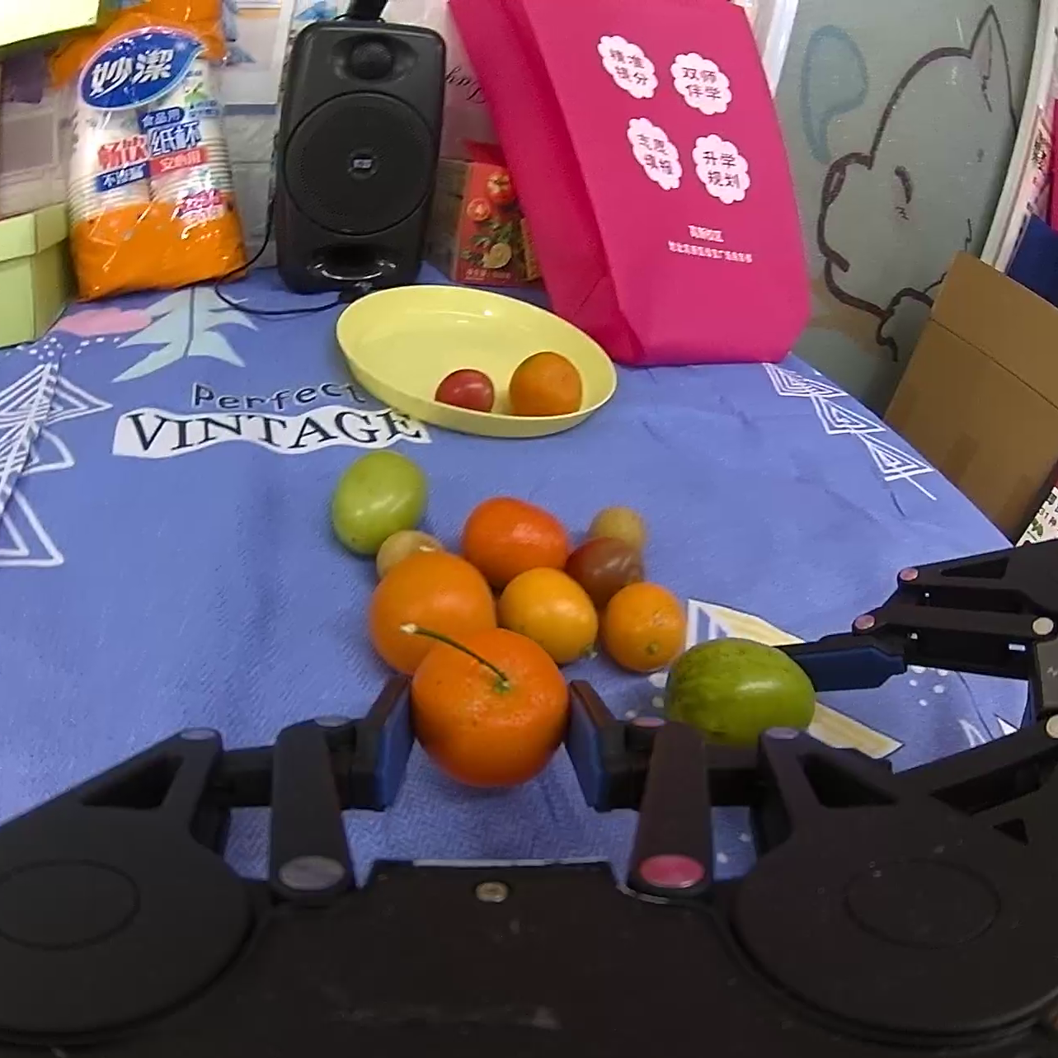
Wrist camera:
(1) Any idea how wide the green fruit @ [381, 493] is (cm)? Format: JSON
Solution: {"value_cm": 4.5}
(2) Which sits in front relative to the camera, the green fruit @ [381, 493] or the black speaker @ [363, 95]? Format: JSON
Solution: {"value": "green fruit"}
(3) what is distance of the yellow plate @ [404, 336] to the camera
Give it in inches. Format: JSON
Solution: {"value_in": 16.7}
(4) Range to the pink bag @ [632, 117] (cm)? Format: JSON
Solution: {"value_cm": 41.0}
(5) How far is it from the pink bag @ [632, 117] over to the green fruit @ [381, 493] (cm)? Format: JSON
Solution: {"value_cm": 40.3}
